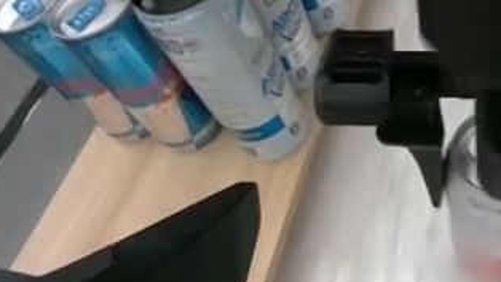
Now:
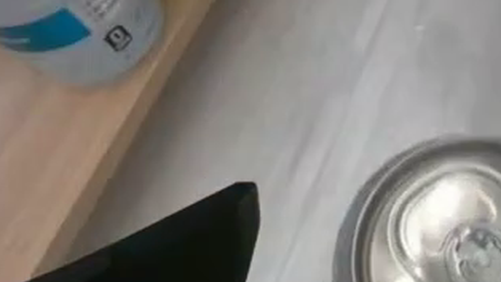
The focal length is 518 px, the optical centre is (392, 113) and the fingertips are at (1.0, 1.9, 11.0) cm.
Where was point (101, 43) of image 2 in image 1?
[288, 132]
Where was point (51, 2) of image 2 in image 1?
[273, 111]
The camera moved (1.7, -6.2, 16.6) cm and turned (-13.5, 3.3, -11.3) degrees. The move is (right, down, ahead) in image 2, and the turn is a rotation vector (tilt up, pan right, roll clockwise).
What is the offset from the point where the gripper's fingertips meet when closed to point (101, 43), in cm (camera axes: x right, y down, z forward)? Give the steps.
In image 1: (288, 132)
Lens distortion: small
Corrected for the turn = (288, 132) rotated by (13.5, -3.3, 11.3) degrees = (264, -16)
Parallax in x = 264 - 101 = 163 px
Pixels from centre = 264 - 392 = -128 px
Depth = (focal length * move right - pixels from centre * move ahead) / parallax = (518 * 1.7 - (-128) * 16.6) / 163 = (880.6 - (-2124.8)) / 163 = 3005.4 / 163 = 18.4 cm
Right of the camera = (x - centre x) * depth / focal length = (101 - 392) * 18.4 / 518 = -10.3 cm
Down from the camera = (y - centre y) * depth / focal length = (43 - 113) * 18.4 / 518 = -2.5 cm
Offset = (right, down, depth) - fingertips = (-10.3, -2.5, 18.4) - (1.0, 1.9, 11.0) = (-11.3, -4.4, 7.4) cm
Is that point where the fingertips would close? no
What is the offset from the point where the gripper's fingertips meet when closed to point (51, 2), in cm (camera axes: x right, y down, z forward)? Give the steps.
In image 1: (273, 111)
Lens distortion: small
Corrected for the turn = (273, 111) rotated by (13.5, -3.3, 11.3) degrees = (252, -42)
Parallax in x = 252 - 51 = 201 px
Pixels from centre = 252 - 392 = -140 px
Depth = (focal length * move right - pixels from centre * move ahead) / parallax = (518 * 1.7 - (-140) * 16.6) / 201 = (880.6 - (-2324)) / 201 = 3204.6 / 201 = 15.9 cm
Right of the camera ~ -10.6 cm
Down from the camera ~ -3.5 cm
Offset = (right, down, depth) - fingertips = (-10.6, -3.5, 15.9) - (1.0, 1.9, 11.0) = (-11.6, -5.4, 4.9) cm
Is that point where the fingertips would close? no
